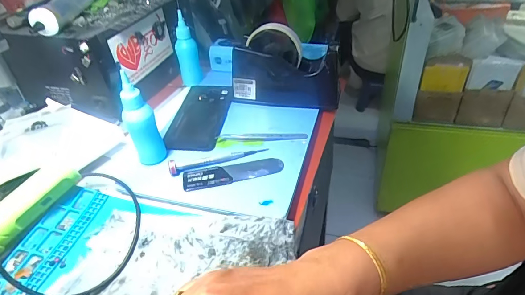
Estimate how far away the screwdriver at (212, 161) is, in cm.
42.3
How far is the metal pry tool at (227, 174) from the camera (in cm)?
40.8
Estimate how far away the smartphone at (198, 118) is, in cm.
50.9
